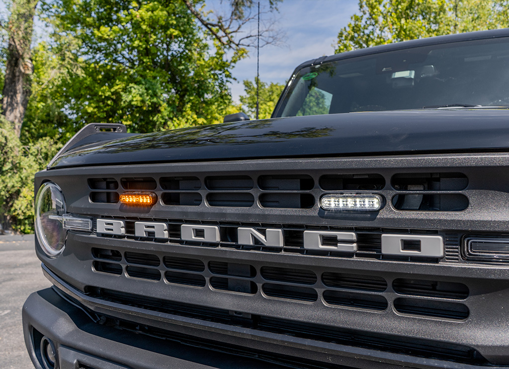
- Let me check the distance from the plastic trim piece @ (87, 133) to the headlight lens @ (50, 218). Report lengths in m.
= 0.36
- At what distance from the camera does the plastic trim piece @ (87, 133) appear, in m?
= 1.82
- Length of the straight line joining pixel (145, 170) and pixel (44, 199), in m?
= 0.41
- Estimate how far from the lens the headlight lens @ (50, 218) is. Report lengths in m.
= 1.54
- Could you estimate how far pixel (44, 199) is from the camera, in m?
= 1.57
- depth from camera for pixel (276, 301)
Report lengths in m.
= 1.18
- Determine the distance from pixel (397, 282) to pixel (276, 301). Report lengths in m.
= 0.24
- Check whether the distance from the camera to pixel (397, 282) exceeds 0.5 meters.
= Yes
